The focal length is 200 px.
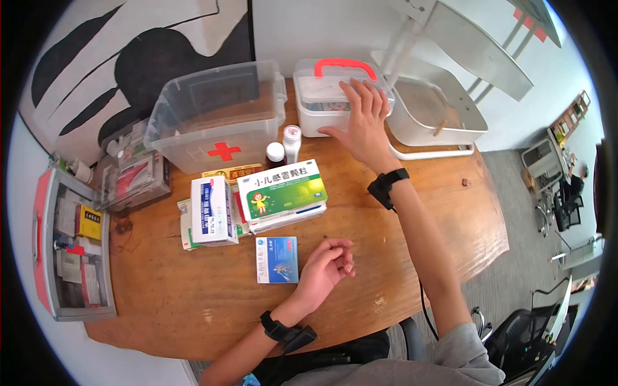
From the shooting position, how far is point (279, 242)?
0.358 meters

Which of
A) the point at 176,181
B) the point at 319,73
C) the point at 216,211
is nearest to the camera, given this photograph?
the point at 216,211

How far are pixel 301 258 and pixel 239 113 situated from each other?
1.298 ft

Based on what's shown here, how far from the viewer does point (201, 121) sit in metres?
0.446

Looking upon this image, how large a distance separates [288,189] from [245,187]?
7.3 centimetres

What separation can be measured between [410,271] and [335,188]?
261 millimetres

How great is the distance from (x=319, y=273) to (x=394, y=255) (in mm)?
196

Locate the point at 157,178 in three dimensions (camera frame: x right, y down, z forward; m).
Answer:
(-0.320, -0.023, 0.325)

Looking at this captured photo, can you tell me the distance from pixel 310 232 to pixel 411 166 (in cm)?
31.5

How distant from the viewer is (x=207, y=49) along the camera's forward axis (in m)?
0.309

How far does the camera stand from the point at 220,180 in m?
0.297

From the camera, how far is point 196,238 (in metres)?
0.261

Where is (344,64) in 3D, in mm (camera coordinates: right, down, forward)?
(76, -269, 361)

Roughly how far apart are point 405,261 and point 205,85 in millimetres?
604

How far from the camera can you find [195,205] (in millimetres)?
274

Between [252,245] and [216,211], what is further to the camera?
[252,245]

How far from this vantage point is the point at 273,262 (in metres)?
0.344

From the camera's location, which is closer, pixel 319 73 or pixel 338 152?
pixel 319 73

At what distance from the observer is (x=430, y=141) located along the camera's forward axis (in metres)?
0.440

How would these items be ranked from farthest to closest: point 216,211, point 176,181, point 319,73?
1. point 176,181
2. point 319,73
3. point 216,211

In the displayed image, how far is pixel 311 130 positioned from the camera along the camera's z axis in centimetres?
42.8

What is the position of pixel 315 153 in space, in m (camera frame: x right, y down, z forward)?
(0.013, -0.083, 0.449)

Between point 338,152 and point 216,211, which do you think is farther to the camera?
point 338,152
